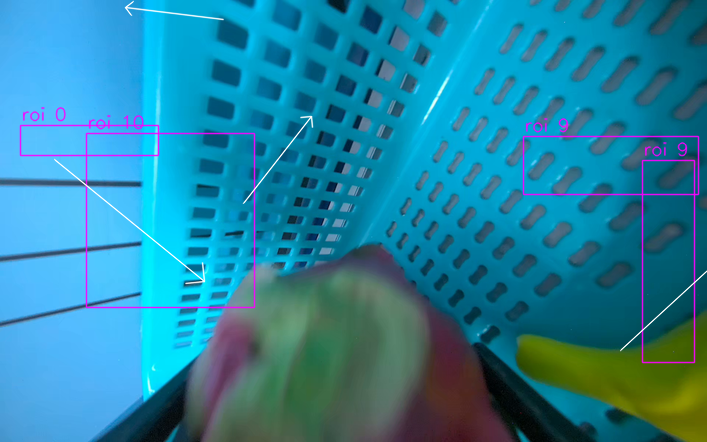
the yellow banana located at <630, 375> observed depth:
6.6 cm.
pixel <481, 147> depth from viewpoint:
10.1 cm.
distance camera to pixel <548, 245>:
8.8 cm.
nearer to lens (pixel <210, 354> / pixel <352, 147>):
Pixel <210, 354>.
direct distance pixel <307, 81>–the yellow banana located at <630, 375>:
12.5 cm.
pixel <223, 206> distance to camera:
10.5 cm.
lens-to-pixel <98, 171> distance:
10.7 cm.
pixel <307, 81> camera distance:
8.9 cm.
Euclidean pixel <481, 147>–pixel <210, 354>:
11.8 cm.
